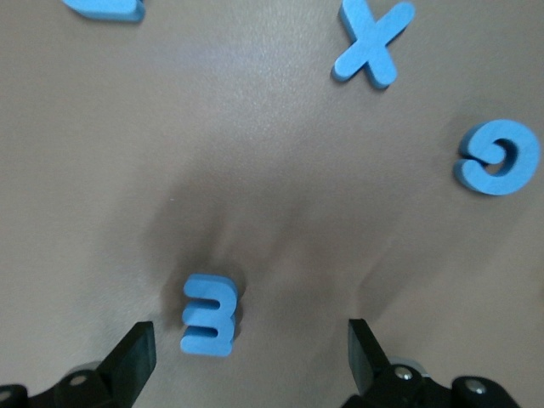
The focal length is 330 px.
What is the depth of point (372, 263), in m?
0.15
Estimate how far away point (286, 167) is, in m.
0.14
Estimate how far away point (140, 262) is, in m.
0.15
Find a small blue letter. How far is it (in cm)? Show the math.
Pixel: (494, 142)
Edge pixels: (488, 194), (508, 119)
Apparent size = sqrt((508 - 488)**2 + (194 - 119)**2) = 78 px
Real size ~ 3.1 cm
Distance = focal length * real size / apparent size = 330 * 3.1 / 78 = 13.1 cm
